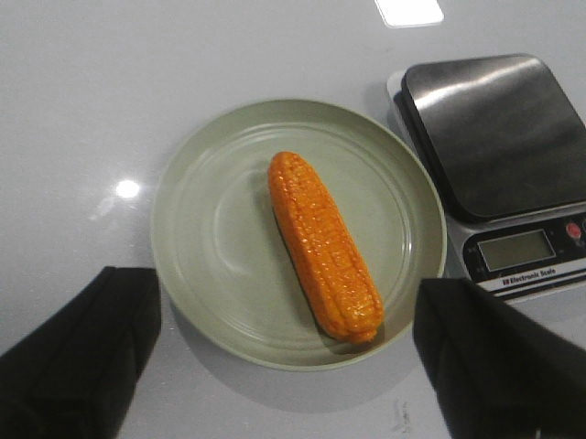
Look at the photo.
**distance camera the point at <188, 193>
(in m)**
Close to 0.314 m.

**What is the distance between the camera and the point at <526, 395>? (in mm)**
I'd say 72 mm.

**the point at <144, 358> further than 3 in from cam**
yes

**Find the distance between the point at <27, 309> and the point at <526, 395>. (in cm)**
Approximately 29.2 cm.

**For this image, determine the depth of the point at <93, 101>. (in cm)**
Close to 35.5 cm.

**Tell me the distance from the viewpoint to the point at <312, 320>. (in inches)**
It's roughly 11.4 in from the lens.

